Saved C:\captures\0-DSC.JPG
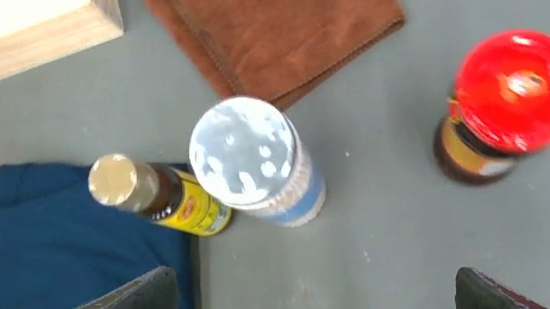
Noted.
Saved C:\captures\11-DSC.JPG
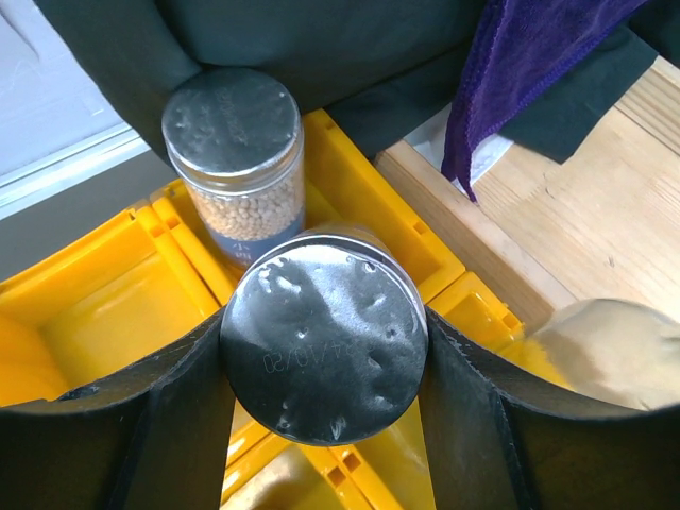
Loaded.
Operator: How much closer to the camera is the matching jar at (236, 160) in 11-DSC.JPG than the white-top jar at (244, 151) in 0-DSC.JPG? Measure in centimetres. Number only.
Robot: 8.1
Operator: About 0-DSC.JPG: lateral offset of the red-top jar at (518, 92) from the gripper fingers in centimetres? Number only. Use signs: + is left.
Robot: -10.5
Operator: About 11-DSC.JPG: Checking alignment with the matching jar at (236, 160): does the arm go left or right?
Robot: left
